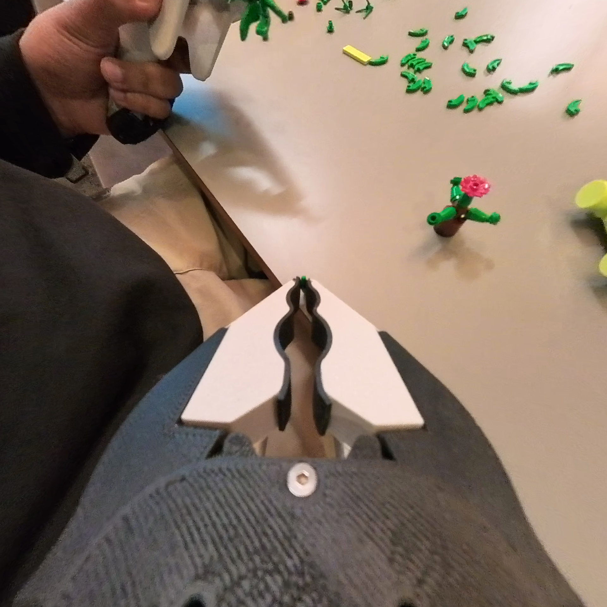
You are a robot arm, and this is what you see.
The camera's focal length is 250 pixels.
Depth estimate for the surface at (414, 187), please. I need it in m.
0.189
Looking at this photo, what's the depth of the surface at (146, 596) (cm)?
3.7
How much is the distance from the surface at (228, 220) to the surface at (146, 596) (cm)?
20.1
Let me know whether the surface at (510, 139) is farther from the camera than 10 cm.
yes
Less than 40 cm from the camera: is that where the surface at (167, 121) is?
yes
